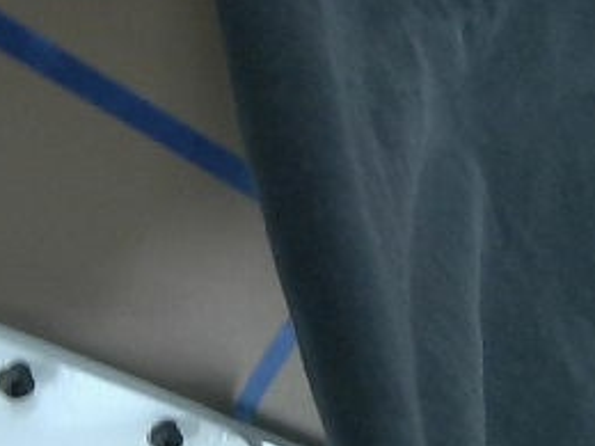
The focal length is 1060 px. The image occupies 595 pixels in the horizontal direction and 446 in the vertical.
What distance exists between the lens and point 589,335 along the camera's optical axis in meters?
0.38

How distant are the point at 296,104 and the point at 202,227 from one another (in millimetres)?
110

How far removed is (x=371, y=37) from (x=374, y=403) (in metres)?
0.15

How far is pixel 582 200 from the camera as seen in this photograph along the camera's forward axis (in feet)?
1.26

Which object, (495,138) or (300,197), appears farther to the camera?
(495,138)

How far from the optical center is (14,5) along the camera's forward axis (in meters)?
0.31

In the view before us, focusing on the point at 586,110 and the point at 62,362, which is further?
the point at 586,110

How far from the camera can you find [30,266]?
33.9 centimetres

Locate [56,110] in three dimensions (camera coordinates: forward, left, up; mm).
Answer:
(325, 72, 34)

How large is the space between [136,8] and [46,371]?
4.61 inches

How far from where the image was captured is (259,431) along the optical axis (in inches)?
15.84

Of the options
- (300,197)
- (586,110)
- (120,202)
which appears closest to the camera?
(300,197)

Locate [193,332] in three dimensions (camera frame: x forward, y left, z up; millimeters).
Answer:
(376, 36, -38)

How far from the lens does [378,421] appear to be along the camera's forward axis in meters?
0.20

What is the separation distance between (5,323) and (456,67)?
166mm

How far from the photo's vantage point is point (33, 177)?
1.081 ft

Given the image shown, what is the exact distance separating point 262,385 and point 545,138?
139 mm

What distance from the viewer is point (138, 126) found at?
0.34m

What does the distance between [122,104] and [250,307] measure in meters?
0.09

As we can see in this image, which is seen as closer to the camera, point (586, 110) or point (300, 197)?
point (300, 197)

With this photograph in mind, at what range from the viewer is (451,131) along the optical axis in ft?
1.15

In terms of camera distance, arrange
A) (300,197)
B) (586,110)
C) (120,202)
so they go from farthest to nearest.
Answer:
1. (586,110)
2. (120,202)
3. (300,197)

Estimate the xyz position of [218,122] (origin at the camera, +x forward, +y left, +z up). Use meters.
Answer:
(0.350, 0.026, 0.033)
